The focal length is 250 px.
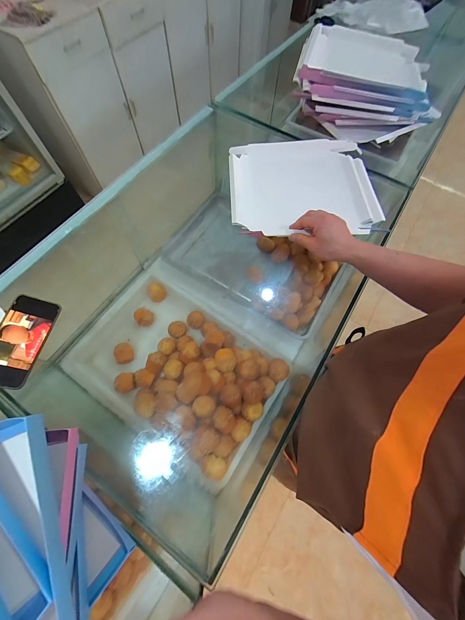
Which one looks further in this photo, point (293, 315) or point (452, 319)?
point (293, 315)

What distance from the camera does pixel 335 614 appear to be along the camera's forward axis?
107.7 centimetres

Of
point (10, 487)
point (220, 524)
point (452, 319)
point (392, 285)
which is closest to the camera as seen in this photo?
point (452, 319)

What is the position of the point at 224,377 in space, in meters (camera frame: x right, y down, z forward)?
(-0.022, 0.176, 0.663)

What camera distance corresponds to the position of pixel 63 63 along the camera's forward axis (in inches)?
46.71

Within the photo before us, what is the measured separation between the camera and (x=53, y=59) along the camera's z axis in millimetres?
1148

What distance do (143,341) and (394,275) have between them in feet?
2.35

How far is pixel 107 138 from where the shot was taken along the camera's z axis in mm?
1556

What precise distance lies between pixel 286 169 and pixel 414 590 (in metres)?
0.77

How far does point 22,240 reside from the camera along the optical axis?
1.48 metres

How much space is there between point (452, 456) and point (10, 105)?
182.2 centimetres

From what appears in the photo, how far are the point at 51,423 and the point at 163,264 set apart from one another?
0.55 metres

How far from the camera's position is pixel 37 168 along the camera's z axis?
1.43 metres

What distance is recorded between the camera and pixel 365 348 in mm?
350

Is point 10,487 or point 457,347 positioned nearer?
point 457,347

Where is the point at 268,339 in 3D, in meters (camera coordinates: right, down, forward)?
(0.121, 0.096, 0.844)

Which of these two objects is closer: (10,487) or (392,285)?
(10,487)

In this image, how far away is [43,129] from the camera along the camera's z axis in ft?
4.68

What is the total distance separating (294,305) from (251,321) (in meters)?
0.15

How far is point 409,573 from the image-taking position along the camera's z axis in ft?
0.58

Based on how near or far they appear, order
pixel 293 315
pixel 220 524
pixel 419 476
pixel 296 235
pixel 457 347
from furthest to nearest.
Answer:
pixel 293 315, pixel 220 524, pixel 296 235, pixel 457 347, pixel 419 476

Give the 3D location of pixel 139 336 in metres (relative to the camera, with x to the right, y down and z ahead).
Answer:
(-0.310, 0.085, 0.826)

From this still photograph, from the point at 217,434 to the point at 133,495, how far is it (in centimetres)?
24.6
